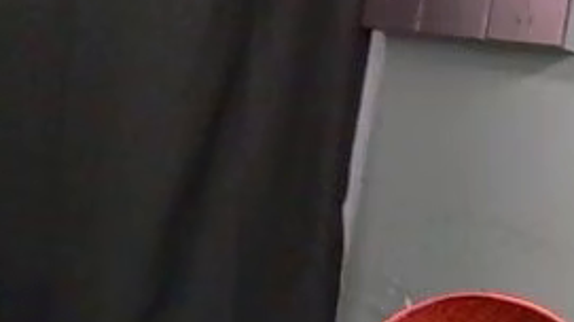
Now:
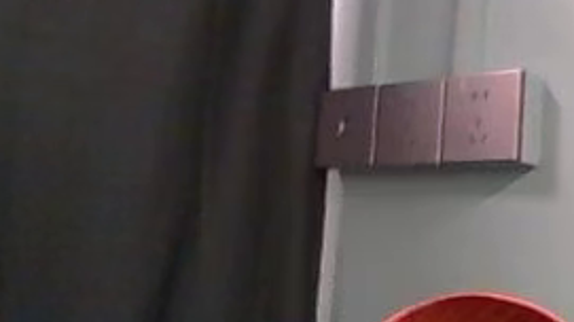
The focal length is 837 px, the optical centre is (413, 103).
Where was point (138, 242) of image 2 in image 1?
[190, 84]
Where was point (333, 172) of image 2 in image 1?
[378, 34]
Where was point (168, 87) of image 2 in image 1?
out of view
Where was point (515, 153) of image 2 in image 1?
[559, 39]
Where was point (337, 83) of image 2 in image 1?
out of view
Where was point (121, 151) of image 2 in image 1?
out of view
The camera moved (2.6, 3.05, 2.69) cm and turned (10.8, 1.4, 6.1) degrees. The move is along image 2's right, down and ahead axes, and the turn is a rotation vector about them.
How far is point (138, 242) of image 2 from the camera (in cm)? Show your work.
Same point in image 1: (190, 84)
Lens distortion: small
Corrected for the turn = (190, 84) rotated by (-10.8, -1.4, -6.1) degrees = (172, 269)
Shift in x = 172 − 138 = 34 px
Pixels from centre = 172 − 413 = -241 px
Depth = (focal length × move right − pixels from centre × move ahead) ÷ shift = (837 × 2.6 − (-241) × 2.69) ÷ 34 = (2176.2 − (-648.29)) ÷ 34 = 2824.49 ÷ 34 = 83.1 cm
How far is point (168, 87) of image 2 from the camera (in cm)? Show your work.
Same point in image 1: out of view, so can't triangulate
Depth by eye ≈ 86.7 cm
